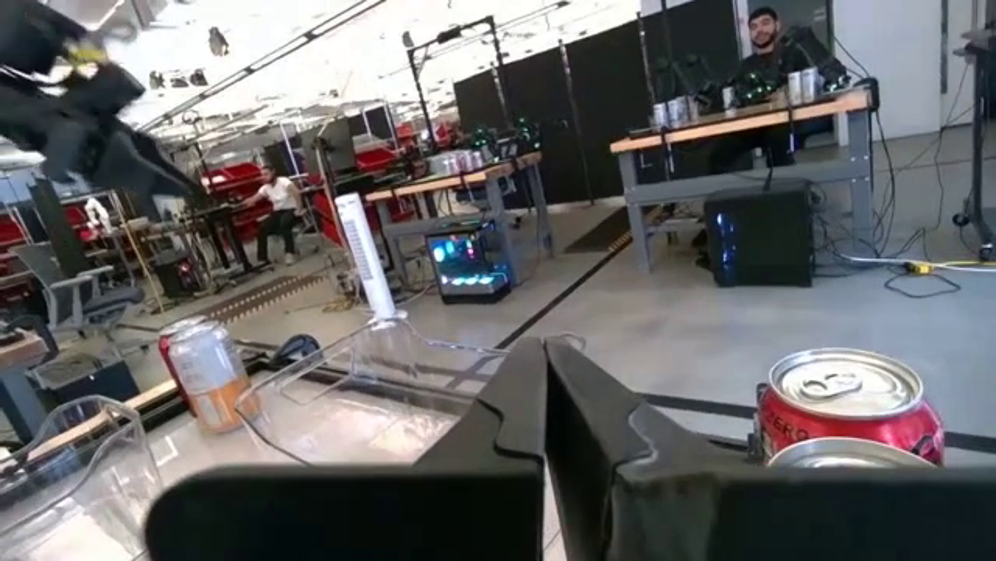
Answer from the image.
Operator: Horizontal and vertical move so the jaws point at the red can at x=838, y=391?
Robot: Right: 12.9 centimetres / down: 5.9 centimetres.
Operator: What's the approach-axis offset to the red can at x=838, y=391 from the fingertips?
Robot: Around 7.9 centimetres.
